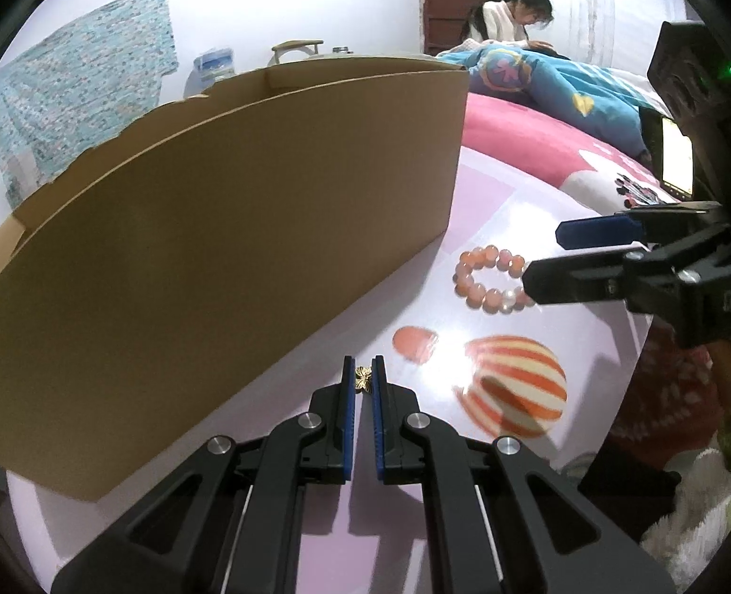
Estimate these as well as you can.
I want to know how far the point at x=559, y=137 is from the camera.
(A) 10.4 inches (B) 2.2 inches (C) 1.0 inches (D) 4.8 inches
(A)

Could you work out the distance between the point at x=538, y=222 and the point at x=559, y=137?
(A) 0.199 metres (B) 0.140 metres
(A)

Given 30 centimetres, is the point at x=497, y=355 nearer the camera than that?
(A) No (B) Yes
(B)

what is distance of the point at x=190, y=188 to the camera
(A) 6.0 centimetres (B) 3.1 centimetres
(A)

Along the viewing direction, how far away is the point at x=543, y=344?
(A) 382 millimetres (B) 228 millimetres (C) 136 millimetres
(C)

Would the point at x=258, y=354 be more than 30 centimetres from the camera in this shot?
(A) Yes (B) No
(B)

